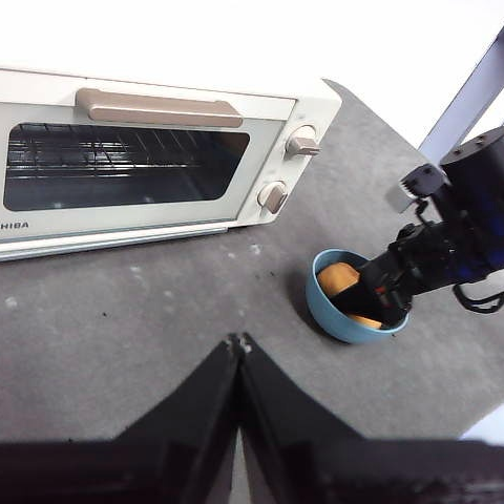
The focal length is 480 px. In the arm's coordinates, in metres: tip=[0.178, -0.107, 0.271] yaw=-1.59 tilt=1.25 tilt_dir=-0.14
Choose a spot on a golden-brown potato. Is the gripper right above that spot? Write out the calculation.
Golden-brown potato: pixel (340, 279)
Going straight down, the gripper lands: below the picture
Offset right in the picture ≈ 0.199 m
Offset up in the picture ≈ 0.314 m
Picture right, in the arm's axes = (cos(yaw), sin(yaw)) = (cos(-1.59), sin(-1.59)) = (-0.019, -1.000)
Picture up, in the arm's axes = (-sin(yaw), cos(yaw)) = (1.000, -0.019)
Move = offset right × picture right + offset up × picture up = 0.199 × (-0.019, -1.000) + 0.314 × (1.000, -0.019) = (0.310, -0.205) m
New position = tip + move = (0.178, -0.107) + (0.310, -0.205) = (0.488, -0.312) m
Distance to move = √(0.310² + (-0.205)²) = 0.372 m
Lined up (within 0.02 m)? 0.372 ≥ 0.02, so no
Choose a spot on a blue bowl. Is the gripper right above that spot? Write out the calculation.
Blue bowl: pixel (330, 316)
Going straight down, the gripper lands: below the picture
Offset right in the picture ≈ 0.187 m
Offset up in the picture ≈ 0.270 m
Picture right, in the arm's axes = (cos(yaw), sin(yaw)) = (cos(-1.59), sin(-1.59)) = (-0.019, -1.000)
Picture up, in the arm's axes = (-sin(yaw), cos(yaw)) = (1.000, -0.019)
Move = offset right × picture right + offset up × picture up = 0.187 × (-0.019, -1.000) + 0.270 × (1.000, -0.019) = (0.266, -0.192) m
New position = tip + move = (0.178, -0.107) + (0.266, -0.192) = (0.444, -0.299) m
Distance to move = √(0.266² + (-0.192)²) = 0.328 m
Lined up (within 0.02 m)? 0.328 ≥ 0.02, so no
